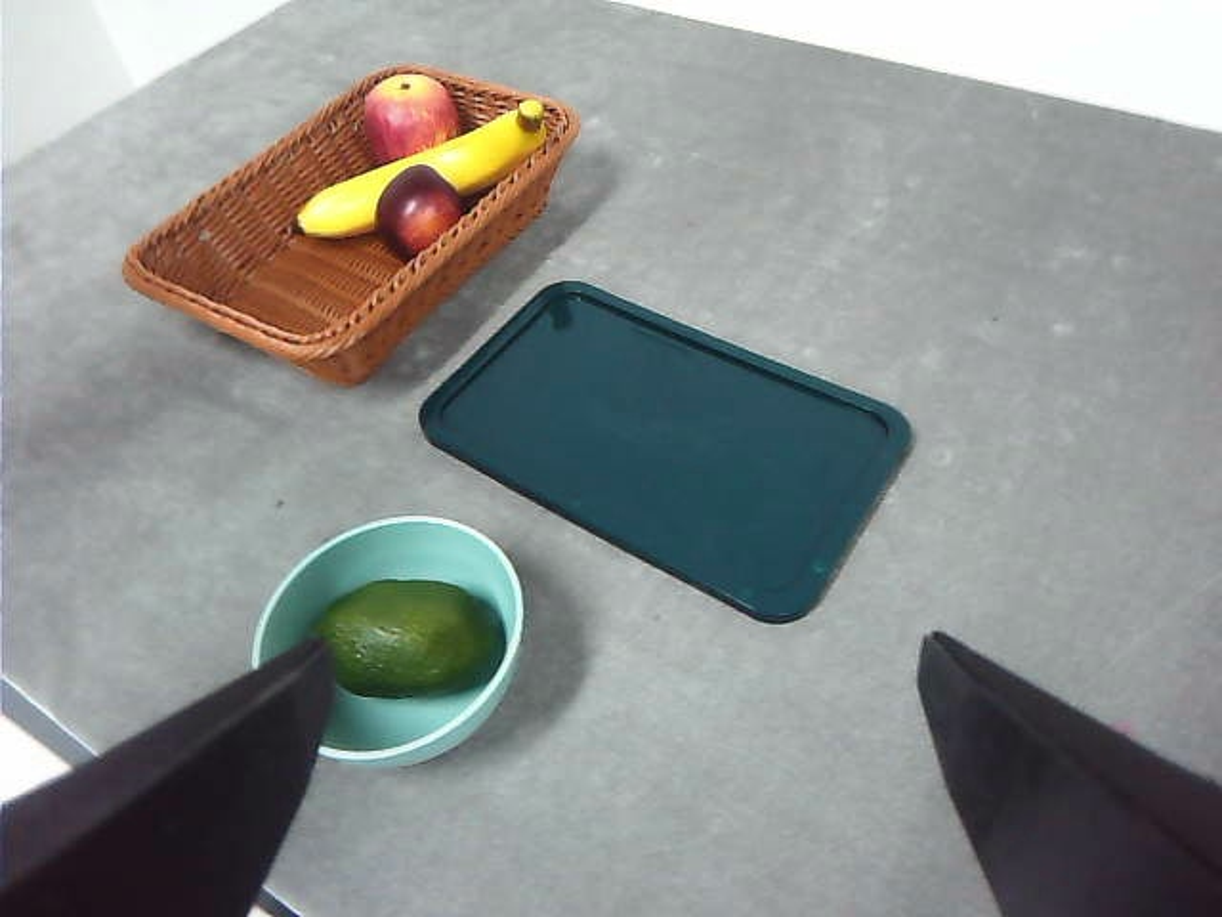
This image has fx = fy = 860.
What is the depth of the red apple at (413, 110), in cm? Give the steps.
Actual size ≈ 6.9 cm
Edges: (366, 128), (450, 97)
Size in the image = √((450 - 366)² + (128 - 97)²) = 90 px
Distance from the camera = focal length × actual size / size in the image = 860 × 6.9 / 90 = 65.9 cm
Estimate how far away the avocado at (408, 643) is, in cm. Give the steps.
Actual size ≈ 5.2 cm
Edges: (408, 581), (408, 696)
Size in the image = 696 - 581 = 115 px
Distance from the camera = focal length × actual size / size in the image = 860 × 5.2 / 115 = 38.9 cm
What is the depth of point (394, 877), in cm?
37.5
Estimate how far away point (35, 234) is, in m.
0.694
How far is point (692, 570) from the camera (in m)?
0.454
